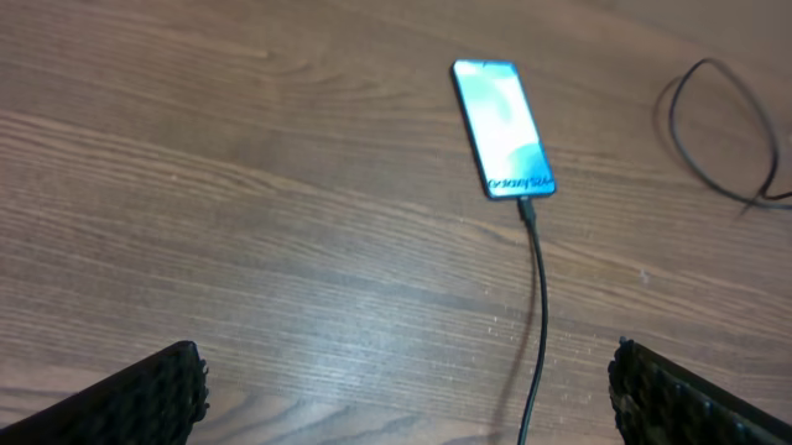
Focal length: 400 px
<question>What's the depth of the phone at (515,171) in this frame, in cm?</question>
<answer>38.0 cm</answer>
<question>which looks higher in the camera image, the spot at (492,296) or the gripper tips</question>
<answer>the spot at (492,296)</answer>
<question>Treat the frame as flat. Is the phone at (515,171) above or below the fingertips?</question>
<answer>above</answer>
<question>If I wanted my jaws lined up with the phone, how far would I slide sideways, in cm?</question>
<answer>11.2 cm right</answer>
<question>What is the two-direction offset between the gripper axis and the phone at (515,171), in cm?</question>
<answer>11.2 cm right and 5.1 cm down</answer>
